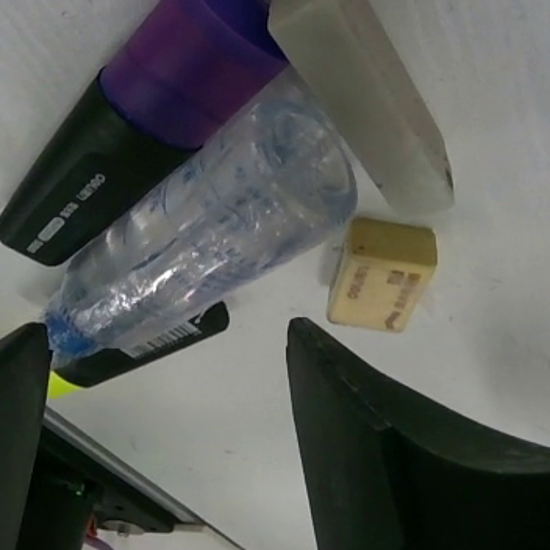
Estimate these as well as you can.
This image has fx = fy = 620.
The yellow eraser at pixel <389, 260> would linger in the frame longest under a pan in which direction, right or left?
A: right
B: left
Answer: A
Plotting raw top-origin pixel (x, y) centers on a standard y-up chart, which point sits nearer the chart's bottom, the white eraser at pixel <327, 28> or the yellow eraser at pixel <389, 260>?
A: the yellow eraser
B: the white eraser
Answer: B
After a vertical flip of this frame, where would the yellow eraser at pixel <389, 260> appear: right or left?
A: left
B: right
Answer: B
